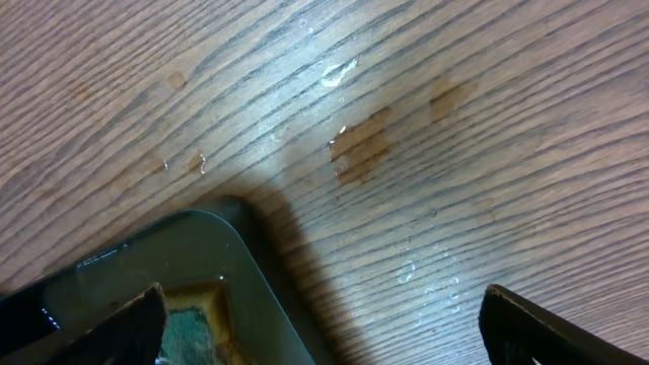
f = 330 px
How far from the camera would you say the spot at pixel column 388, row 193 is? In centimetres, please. 18.9 cm
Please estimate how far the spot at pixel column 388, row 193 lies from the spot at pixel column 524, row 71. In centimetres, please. 9.3 cm
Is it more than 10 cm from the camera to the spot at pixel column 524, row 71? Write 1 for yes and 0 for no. 1
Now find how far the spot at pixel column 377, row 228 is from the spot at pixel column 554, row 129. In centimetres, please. 10.8 cm
